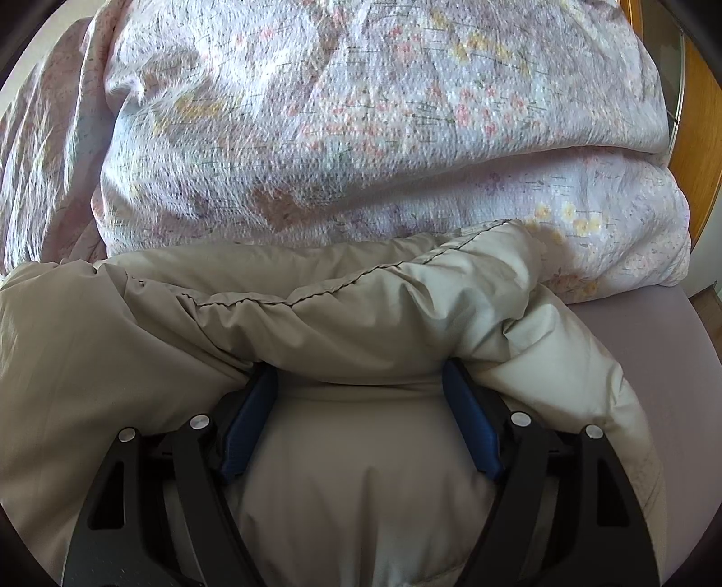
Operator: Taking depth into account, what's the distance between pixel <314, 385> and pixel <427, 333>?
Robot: approx. 52 mm
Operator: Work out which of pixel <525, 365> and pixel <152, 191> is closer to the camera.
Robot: pixel <525, 365>
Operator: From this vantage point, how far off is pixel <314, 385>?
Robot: approx. 113 mm
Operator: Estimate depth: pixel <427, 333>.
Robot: approx. 101 mm
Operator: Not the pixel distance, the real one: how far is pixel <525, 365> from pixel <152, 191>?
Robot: approx. 198 mm
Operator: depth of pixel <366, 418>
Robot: approx. 103 mm
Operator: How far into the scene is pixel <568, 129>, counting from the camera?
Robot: approx. 93 mm
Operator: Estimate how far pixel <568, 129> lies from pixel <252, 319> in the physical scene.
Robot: approx. 171 mm
